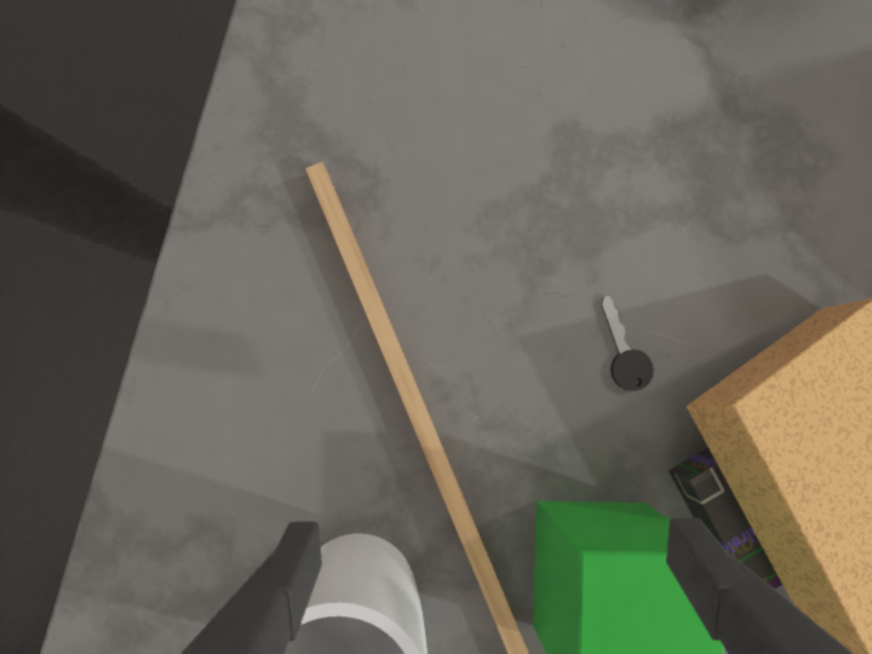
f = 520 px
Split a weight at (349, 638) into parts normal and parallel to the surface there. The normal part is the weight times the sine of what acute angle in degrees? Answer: 90
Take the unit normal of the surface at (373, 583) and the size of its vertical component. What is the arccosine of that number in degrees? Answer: 89
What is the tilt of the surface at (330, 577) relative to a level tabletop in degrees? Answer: 89
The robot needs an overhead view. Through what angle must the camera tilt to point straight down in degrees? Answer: 4
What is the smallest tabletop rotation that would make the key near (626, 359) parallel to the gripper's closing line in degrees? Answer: 81
